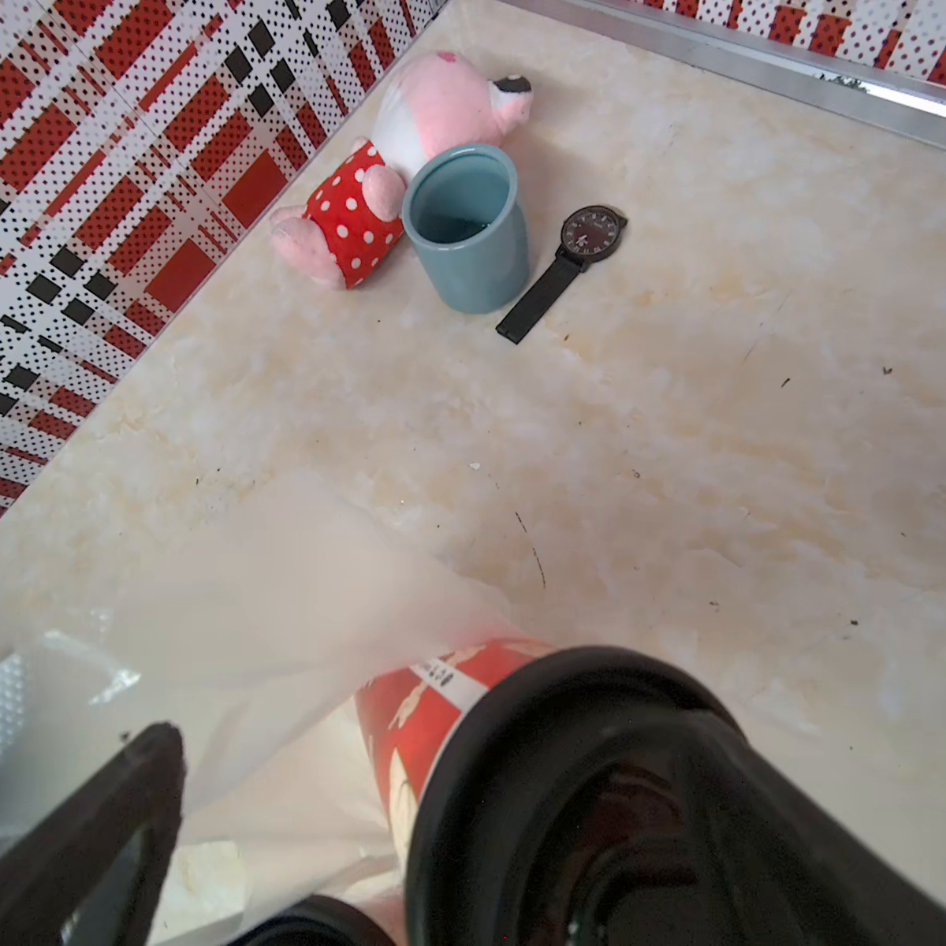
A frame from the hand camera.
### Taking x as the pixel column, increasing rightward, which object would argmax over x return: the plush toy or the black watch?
the black watch

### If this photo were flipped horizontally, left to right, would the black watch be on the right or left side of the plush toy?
left

